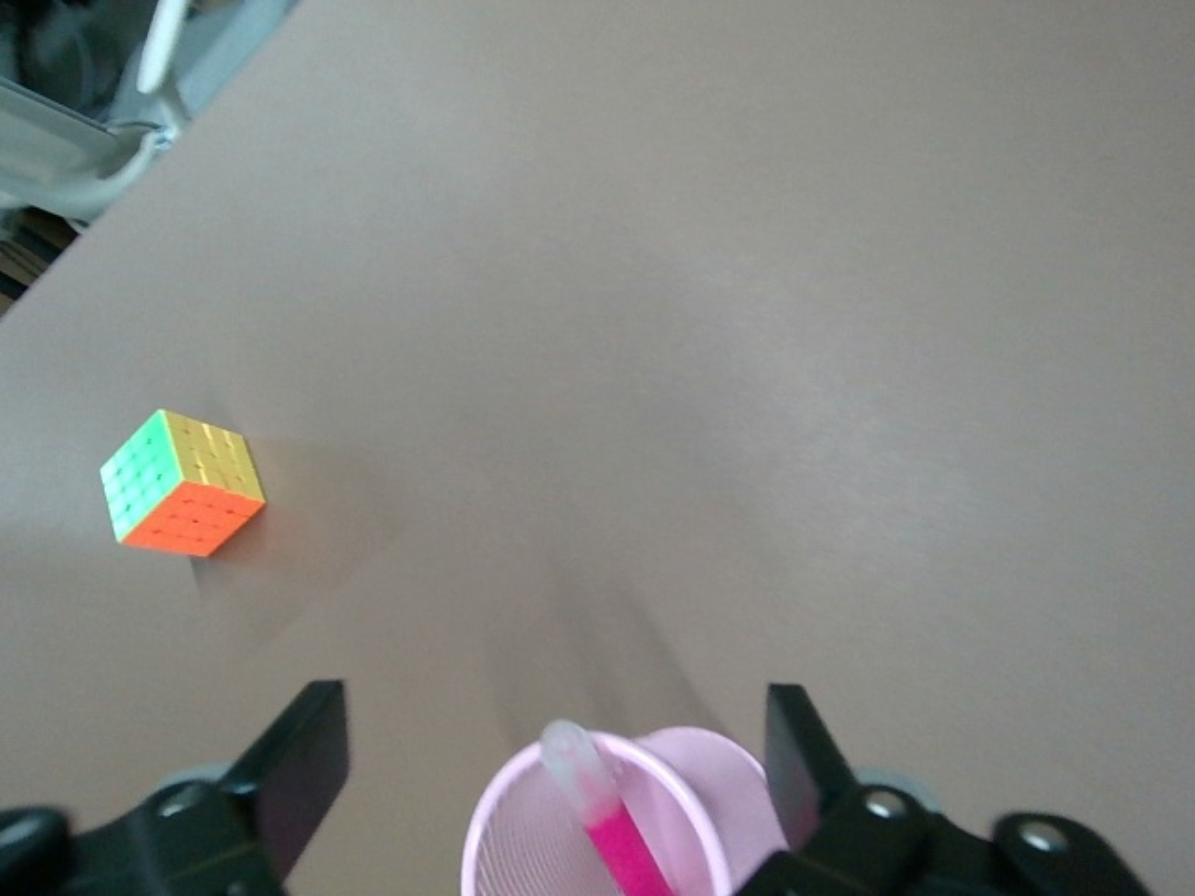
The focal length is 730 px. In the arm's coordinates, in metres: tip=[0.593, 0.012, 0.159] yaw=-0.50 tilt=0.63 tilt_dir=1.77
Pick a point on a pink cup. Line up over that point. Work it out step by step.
Pink cup: at (508, 850)
Going straight down, the gripper lands at: (741, 731)
Error right in the image: about -0.066 m
Error up in the image: about -0.037 m
Image right, in the arm's axes = (cos(yaw), sin(yaw)) = (cos(-0.50), sin(-0.50)) = (0.878, -0.479)
Image up, in the arm's axes = (-sin(yaw), cos(yaw)) = (0.479, 0.878)
Move = error right * image right + error up * image up = -0.066 * (0.878, -0.479) + (-0.037) * (0.479, 0.878) = (-0.076, -0.001) m
New position = tip + move = (0.593, 0.012) + (-0.076, -0.001) = (0.517, 0.011) m
Distance to move = sqrt((-0.076)^2 + (-0.001)^2) = 0.076 m
Lined up to begin with (within 0.02 m)? 0.076 >= 0.02, so no
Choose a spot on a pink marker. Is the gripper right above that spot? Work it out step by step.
Pink marker: at (570, 756)
Going straight down, the gripper lands at: (741, 731)
Error right in the image: about -0.026 m
Error up in the image: about -0.006 m
Image right, in the arm's axes = (cos(yaw), sin(yaw)) = (cos(-0.50), sin(-0.50)) = (0.878, -0.479)
Image up, in the arm's axes = (-sin(yaw), cos(yaw)) = (0.479, 0.878)
Move = error right * image right + error up * image up = -0.026 * (0.878, -0.479) + (-0.006) * (0.479, 0.878) = (-0.026, 0.007) m
New position = tip + move = (0.593, 0.012) + (-0.026, 0.007) = (0.567, 0.019) m
Distance to move = sqrt((-0.026)^2 + 0.007^2) = 0.027 m
Lined up (within 0.02 m)? 0.027 >= 0.02, so no
